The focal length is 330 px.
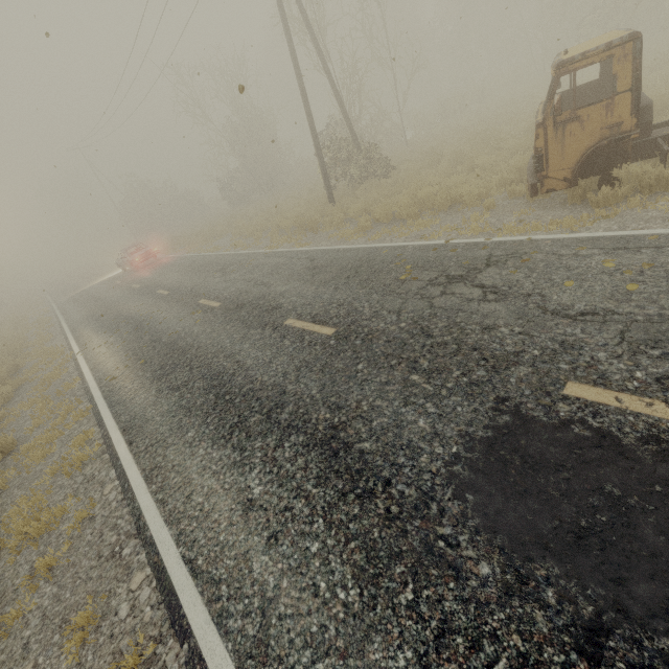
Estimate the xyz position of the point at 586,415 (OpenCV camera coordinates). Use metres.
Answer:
(2.25, 0.72, 2.98)

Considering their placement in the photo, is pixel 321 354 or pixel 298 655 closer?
pixel 298 655

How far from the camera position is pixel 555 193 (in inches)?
306

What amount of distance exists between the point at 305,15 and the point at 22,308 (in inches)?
1309

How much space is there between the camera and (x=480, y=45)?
3081cm

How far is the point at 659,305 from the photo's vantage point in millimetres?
3693

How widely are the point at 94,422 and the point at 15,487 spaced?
5.15 ft

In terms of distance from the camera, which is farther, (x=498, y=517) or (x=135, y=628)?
(x=135, y=628)

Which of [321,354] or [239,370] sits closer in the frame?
[321,354]

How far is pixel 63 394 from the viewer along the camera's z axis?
9078mm

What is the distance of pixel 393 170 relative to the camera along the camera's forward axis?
1575 cm

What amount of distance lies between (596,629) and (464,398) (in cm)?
197

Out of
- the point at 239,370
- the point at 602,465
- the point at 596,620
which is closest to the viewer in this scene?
the point at 596,620

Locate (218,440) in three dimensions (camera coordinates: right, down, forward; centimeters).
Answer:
(-164, 151, 475)

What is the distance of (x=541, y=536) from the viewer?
2414mm

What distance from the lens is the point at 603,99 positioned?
19.2ft

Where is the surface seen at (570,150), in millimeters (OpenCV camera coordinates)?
(4558, -3568, 6469)

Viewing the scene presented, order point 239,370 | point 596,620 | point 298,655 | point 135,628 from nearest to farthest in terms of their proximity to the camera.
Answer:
point 596,620 → point 298,655 → point 135,628 → point 239,370

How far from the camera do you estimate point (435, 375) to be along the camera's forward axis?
4.09 m

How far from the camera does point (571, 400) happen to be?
124 inches

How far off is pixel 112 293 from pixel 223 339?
1486cm
